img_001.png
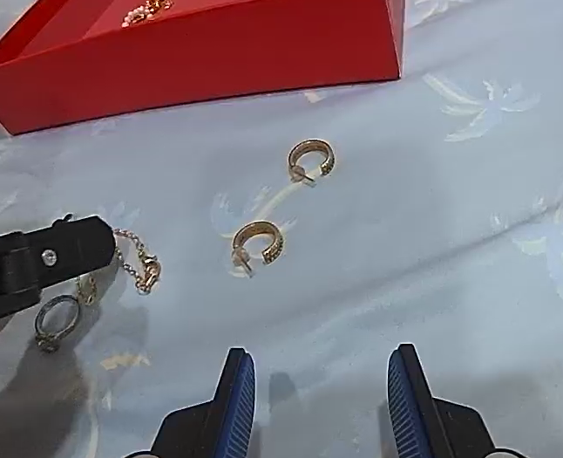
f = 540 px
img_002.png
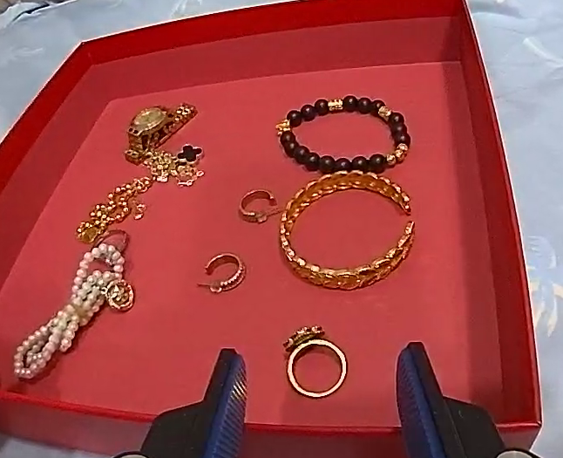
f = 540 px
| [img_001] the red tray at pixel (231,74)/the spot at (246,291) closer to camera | The spot at (246,291). |
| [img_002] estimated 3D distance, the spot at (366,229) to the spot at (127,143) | 16.5 cm. |
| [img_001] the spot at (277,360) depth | 15.8 cm. |
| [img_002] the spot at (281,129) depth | 28.0 cm. |
